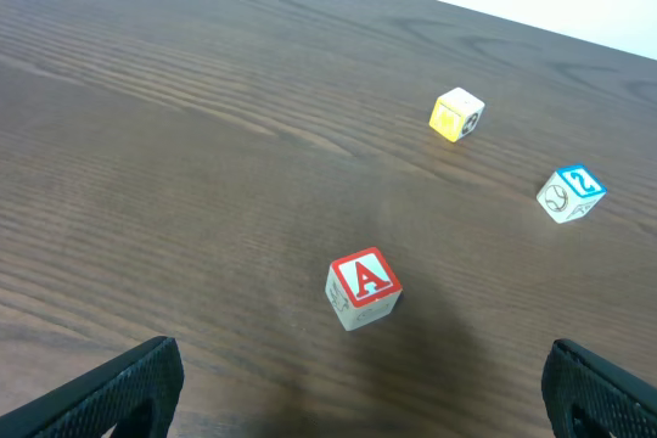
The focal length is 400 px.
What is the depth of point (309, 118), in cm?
33.0
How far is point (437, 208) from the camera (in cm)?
29.1
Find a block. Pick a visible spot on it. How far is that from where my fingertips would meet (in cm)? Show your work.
Where the fingertips would meet: pixel (355, 359), depth ≈ 9.5 cm
Block: pixel (363, 290), depth ≈ 20.5 cm
Ahead = object depth - fingertip depth = 20.5 - 9.5 = 11.0 cm
Right of the fingertips ≈ 0.3 cm
Down from the fingertips ≈ 0.3 cm
Distance = √(ahead² + right² + down²) = √(11.0² + 0.3² + 0.3²) = 11.0 cm
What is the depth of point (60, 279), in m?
0.21
